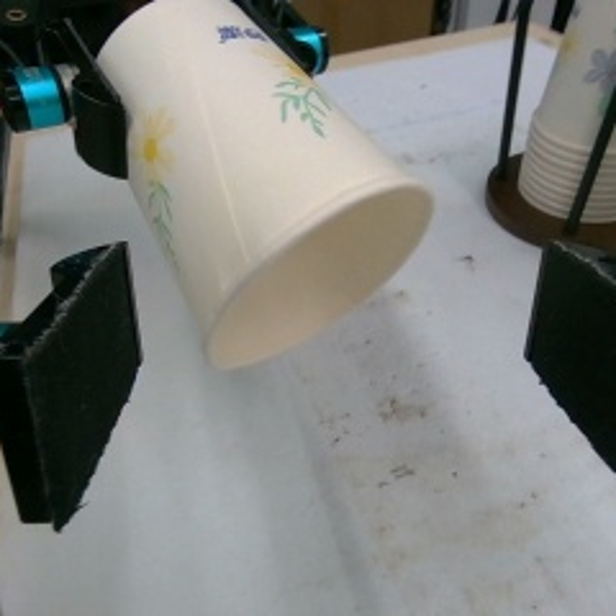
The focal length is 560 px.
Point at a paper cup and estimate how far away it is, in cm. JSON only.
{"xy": [288, 214], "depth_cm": 11.2}
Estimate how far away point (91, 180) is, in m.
0.42
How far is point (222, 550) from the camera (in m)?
0.21
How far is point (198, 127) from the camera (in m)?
0.12
